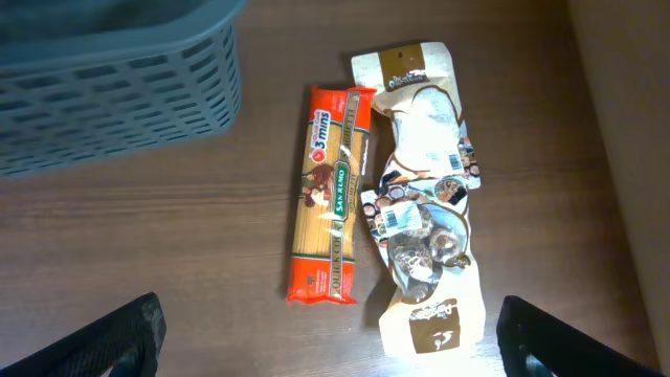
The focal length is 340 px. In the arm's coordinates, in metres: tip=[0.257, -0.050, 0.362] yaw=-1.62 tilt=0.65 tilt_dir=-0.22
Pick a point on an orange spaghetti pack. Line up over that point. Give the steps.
Orange spaghetti pack: pixel (334, 194)
Spot straight below the gripper: (298, 271)
Error right in the picture ≈ 0.044 m
Error up in the picture ≈ 0.098 m
Picture right, in the arm's axes = (cos(yaw), sin(yaw)) = (cos(-1.62), sin(-1.62)) = (-0.049, -0.999)
Picture up, in the arm's axes = (-sin(yaw), cos(yaw)) = (0.999, -0.049)
Move = error right · picture right + error up · picture up = 0.044 · (-0.049, -0.999) + 0.098 · (0.999, -0.049) = (0.096, -0.049) m
Target = tip + move = (0.257, -0.050) + (0.096, -0.049) = (0.353, -0.099) m
Length of the move = √(0.096² + (-0.049)²) = 0.108 m
Lined up already (within 0.02 m)? 0.108 ≥ 0.02, so no
